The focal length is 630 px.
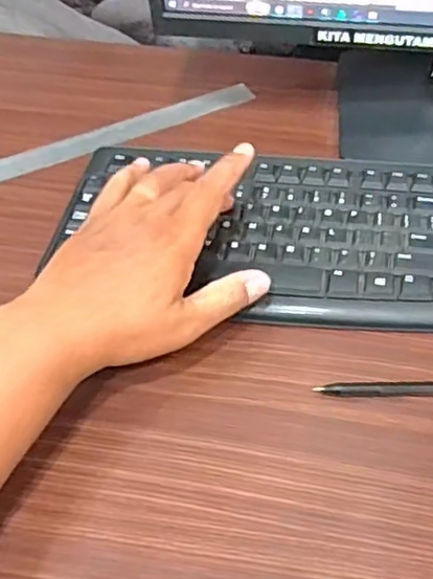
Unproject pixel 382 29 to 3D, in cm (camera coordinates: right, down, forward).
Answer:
(13.1, -20.4, 48.1)

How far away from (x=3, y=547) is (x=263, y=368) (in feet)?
0.554

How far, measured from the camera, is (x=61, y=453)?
0.374 meters

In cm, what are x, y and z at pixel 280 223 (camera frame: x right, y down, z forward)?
(4.7, -4.7, 44.8)

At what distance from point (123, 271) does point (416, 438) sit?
19.2 cm

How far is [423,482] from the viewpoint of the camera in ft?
1.105

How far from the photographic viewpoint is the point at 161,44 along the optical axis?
0.689 m

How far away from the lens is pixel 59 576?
33.1 centimetres

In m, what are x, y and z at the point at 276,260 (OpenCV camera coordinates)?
(0.042, -0.020, 0.429)

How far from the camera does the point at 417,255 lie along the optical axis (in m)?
0.416

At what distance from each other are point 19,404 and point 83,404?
0.069 m

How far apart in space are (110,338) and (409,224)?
22.2 cm

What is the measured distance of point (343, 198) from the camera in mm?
458

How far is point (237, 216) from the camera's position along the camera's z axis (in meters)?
0.456

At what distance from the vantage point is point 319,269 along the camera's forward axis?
16.47 inches

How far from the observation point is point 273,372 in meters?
0.392

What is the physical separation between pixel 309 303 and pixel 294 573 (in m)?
0.163
